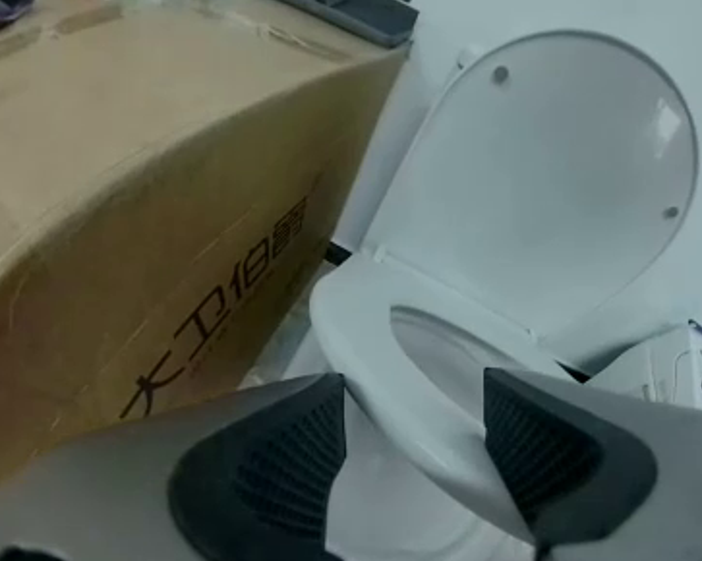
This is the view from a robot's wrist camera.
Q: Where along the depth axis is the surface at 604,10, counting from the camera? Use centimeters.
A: 21.5
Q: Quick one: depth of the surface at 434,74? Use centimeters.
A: 42.4
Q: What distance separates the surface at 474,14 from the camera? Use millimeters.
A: 319
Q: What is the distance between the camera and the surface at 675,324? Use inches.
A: 21.0
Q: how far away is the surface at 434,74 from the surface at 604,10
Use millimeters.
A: 311
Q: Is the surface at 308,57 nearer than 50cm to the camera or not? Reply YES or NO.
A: YES
